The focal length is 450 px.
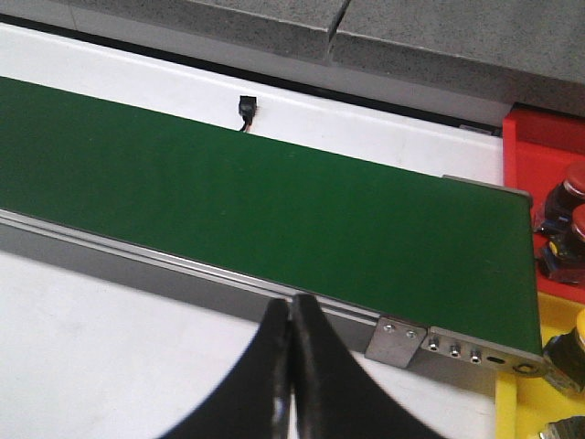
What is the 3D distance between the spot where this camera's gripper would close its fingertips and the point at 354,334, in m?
0.24

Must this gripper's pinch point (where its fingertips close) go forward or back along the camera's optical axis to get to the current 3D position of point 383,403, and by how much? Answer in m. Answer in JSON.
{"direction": "back", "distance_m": 0.048}

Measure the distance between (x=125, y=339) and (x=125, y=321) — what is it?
0.63 inches

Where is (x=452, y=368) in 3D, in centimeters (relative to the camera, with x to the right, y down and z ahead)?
(12.9, 12.6, 36.0)

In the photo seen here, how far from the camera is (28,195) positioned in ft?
1.20

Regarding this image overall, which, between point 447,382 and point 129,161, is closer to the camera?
point 447,382

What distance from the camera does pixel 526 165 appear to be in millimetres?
519

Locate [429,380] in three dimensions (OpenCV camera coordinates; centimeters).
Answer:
(10.9, 13.4, 35.4)

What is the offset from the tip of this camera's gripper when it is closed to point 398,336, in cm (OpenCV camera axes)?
(7.5, 5.9, 20.6)

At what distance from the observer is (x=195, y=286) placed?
1.178 ft

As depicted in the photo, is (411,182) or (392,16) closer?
(411,182)

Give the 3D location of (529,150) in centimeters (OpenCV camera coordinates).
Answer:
(28.3, -6.9, 53.5)

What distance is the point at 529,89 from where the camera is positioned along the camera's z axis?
1.599 ft

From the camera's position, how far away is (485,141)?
54.3cm

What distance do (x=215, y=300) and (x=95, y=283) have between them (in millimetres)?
112

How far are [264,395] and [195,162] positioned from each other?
1.125ft

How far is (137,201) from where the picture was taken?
366mm

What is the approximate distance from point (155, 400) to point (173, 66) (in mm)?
436

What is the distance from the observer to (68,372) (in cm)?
34.5

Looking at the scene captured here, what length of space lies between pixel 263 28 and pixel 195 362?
1.229 feet

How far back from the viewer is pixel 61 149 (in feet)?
1.31

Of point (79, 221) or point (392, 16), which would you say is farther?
point (392, 16)

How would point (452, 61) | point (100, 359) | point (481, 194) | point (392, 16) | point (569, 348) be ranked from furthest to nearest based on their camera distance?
point (392, 16) → point (452, 61) → point (481, 194) → point (100, 359) → point (569, 348)

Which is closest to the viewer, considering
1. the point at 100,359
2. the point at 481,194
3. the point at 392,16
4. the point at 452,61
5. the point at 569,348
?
the point at 569,348

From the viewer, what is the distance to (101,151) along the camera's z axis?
40.1 cm

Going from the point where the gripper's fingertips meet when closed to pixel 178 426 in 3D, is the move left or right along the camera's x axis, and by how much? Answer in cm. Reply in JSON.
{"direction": "left", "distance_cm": 1.8}

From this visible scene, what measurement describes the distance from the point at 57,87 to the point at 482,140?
20.81 inches
